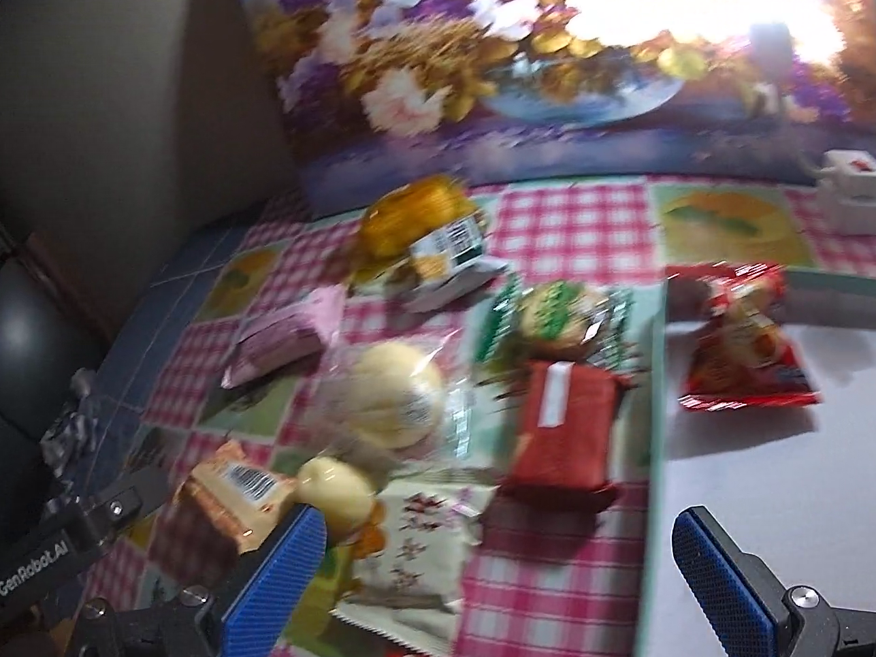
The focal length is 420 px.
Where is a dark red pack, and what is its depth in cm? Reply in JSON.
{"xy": [566, 429], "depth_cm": 18.2}
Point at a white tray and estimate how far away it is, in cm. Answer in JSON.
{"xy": [828, 516], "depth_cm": 14.1}
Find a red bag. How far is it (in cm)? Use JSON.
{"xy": [742, 346], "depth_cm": 16.6}
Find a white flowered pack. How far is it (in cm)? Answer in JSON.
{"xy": [413, 557], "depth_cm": 17.4}
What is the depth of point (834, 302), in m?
0.186
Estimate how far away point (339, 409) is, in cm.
21.1
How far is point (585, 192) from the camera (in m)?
0.316
